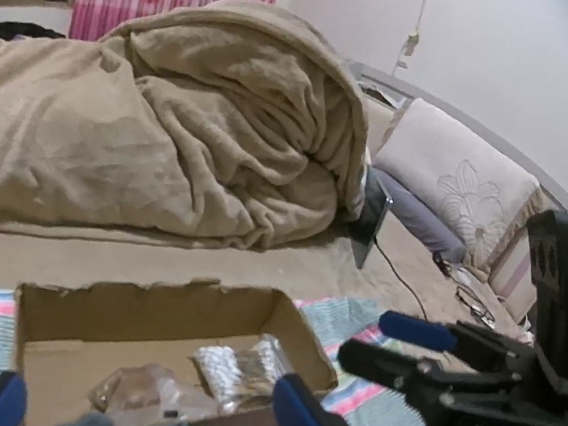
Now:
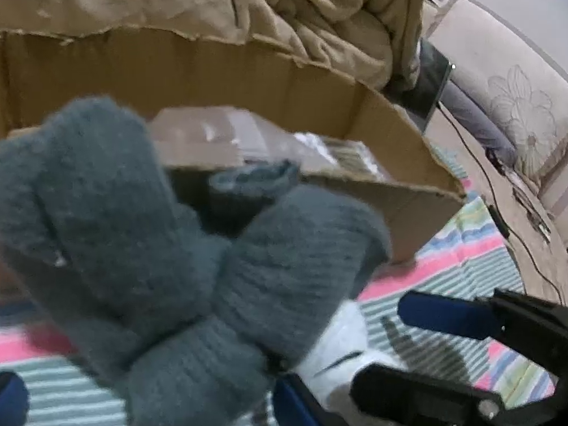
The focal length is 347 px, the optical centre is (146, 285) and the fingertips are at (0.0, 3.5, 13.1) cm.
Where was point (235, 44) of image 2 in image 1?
[178, 284]
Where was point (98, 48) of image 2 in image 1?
[84, 297]
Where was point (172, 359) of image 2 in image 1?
out of view
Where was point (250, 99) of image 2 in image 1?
[185, 320]
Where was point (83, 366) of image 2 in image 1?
out of view
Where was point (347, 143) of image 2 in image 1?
[260, 338]
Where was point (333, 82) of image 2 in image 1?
[253, 296]
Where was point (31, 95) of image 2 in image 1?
[40, 322]
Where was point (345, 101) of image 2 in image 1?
[263, 305]
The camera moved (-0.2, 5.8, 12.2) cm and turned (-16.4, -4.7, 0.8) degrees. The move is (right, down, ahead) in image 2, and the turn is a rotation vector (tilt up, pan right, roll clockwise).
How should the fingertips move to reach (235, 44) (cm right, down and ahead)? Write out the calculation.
Same point in image 1: (178, 284)
Lens distortion: too large to triangulate
Depth by eye ≈ 16.3 cm
Right of the camera ≈ 5.2 cm
Down from the camera ≈ -14.2 cm
From the fingertips = (right, down, depth) - fingertips = (5.2, -14.2, 16.3) - (0.0, 3.5, 13.1) = (5.2, -17.7, 3.2) cm
Between the fingers? no
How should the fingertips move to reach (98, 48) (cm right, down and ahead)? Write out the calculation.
Same point in image 1: (84, 297)
Lens distortion: too large to triangulate
Depth by eye ≈ 15.5 cm
Right of the camera ≈ -2.6 cm
Down from the camera ≈ -12.8 cm
From the fingertips = (right, down, depth) - fingertips = (-2.6, -12.8, 15.5) - (0.0, 3.5, 13.1) = (-2.6, -16.3, 2.4) cm
Between the fingers? no
